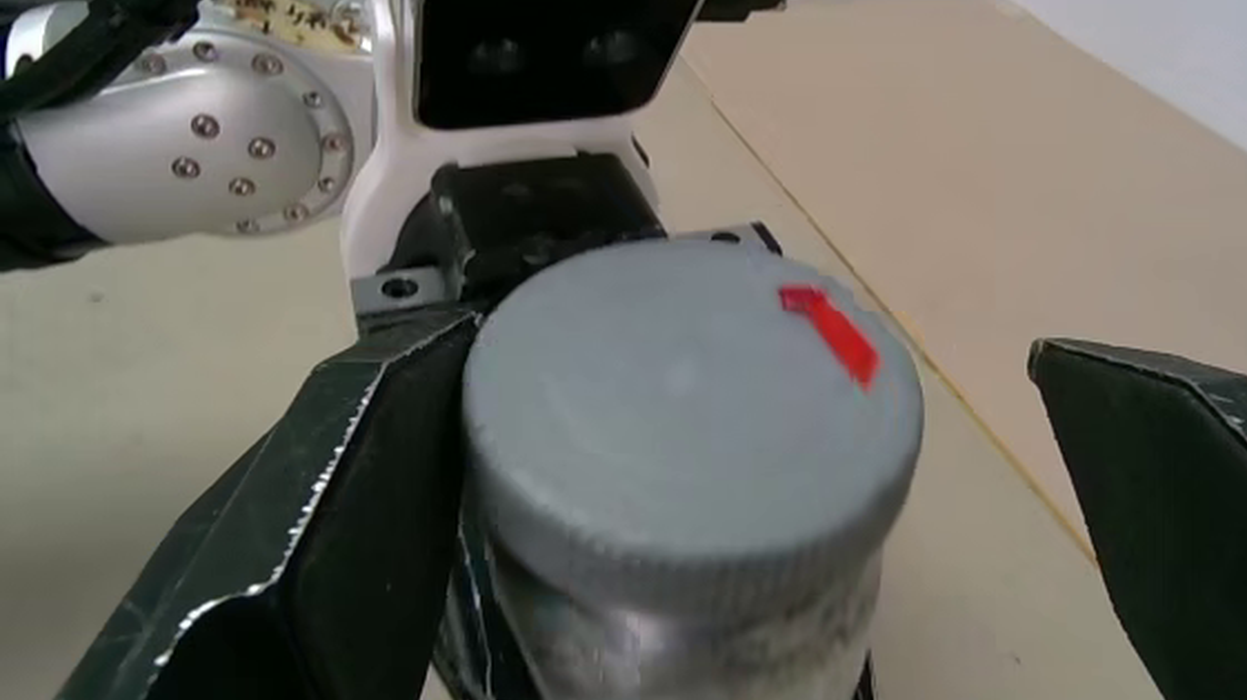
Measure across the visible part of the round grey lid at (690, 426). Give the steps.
True size ≈ 4.4 cm
Opposite edges: (465, 426), (921, 426)
Apparent size = 921 - 465 = 456 px
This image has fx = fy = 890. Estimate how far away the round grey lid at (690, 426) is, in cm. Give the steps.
Depth = focal length × true size / apparent size = 890 × 4.4 / 456 = 8.6 cm
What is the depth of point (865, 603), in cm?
9.1
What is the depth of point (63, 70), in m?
0.164
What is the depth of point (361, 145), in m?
0.222
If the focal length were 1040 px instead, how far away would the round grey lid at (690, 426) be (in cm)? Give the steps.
Depth = focal length × true size / apparent size = 1040 × 4.4 / 456 = 10.0 cm
